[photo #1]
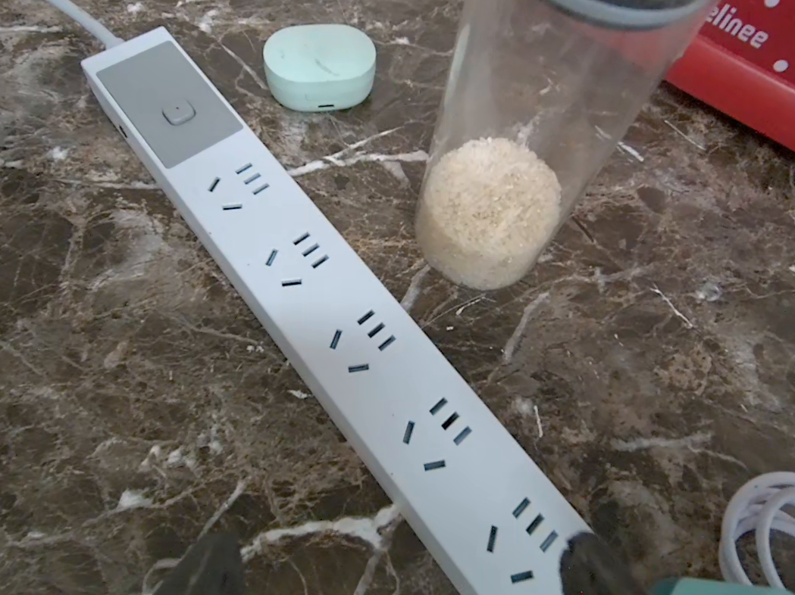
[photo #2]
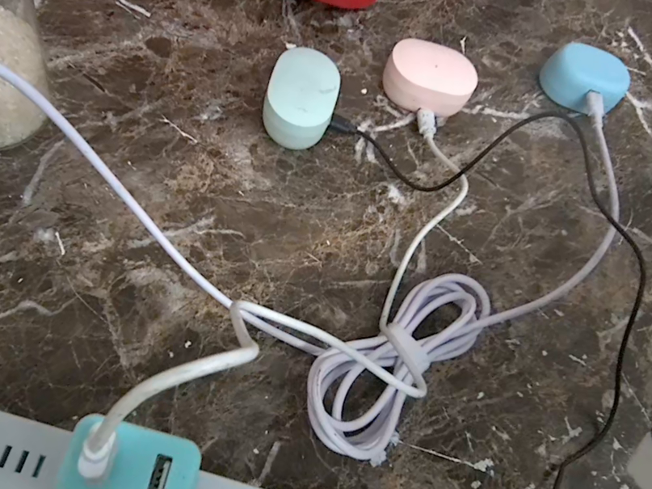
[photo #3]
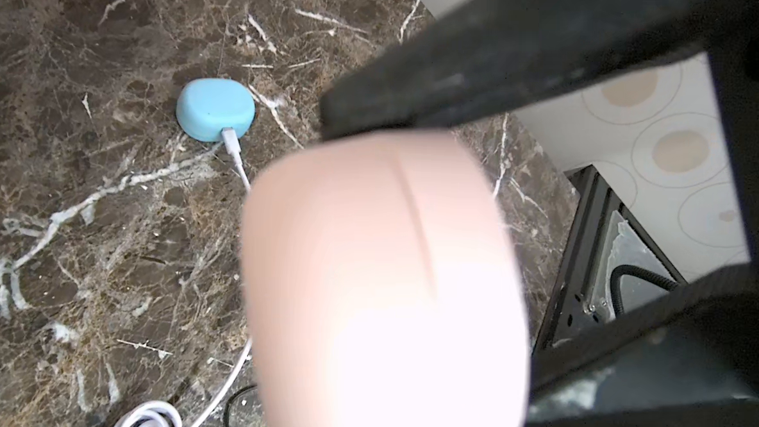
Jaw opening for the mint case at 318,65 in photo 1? Around 5.8 centimetres.
